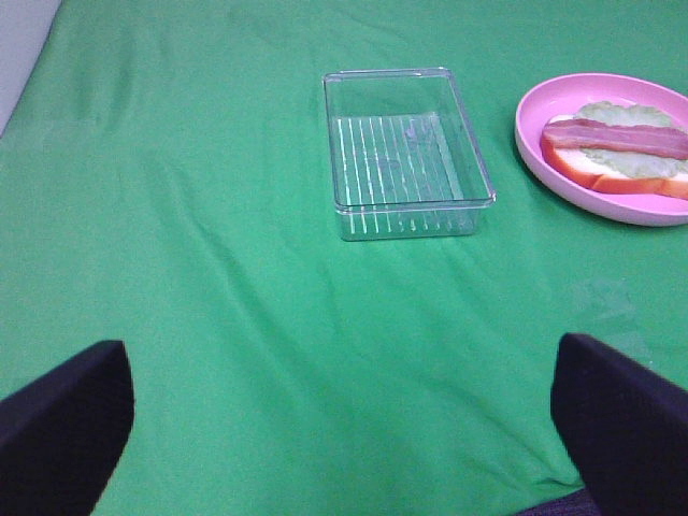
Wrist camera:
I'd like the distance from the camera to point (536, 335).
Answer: 408 millimetres
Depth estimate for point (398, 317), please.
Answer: 415 millimetres
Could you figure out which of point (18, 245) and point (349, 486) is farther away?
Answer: point (18, 245)
